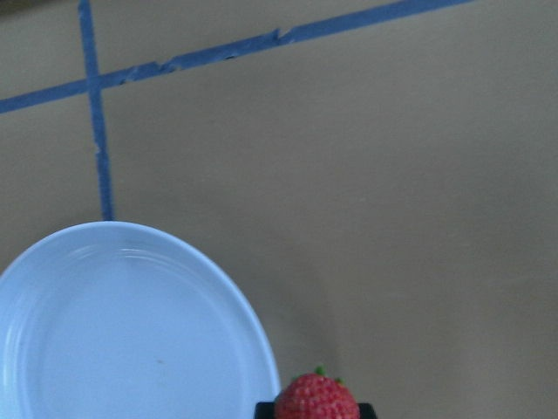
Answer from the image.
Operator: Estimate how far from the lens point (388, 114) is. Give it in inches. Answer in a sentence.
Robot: Its depth is about 9.2 inches.
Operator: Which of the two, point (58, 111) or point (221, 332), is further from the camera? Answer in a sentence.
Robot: That's point (58, 111).
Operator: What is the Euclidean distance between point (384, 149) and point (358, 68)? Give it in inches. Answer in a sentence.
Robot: The distance is about 2.0 inches.
